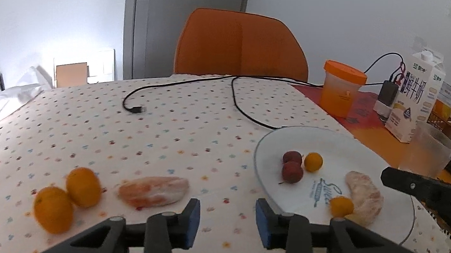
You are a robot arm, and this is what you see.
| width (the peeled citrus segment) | 3.0 cm |
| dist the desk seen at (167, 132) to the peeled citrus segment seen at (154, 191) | 13.3 cm |
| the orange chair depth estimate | 75.4 cm |
